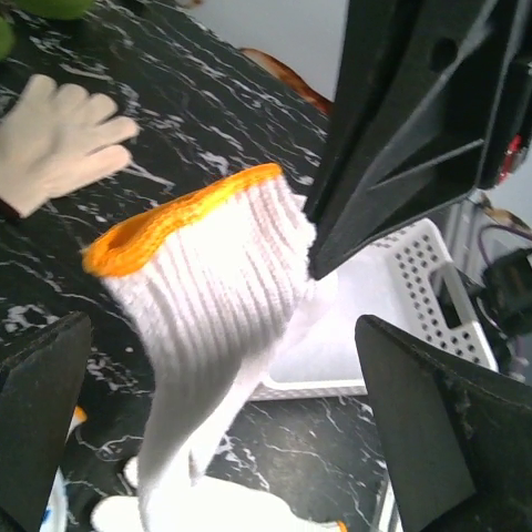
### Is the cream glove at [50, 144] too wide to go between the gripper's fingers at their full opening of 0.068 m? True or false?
True

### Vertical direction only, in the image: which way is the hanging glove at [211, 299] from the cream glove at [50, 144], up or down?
Down

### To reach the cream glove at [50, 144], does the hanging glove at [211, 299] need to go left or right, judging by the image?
Left

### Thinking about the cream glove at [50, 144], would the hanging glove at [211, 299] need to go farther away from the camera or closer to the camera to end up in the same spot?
Farther

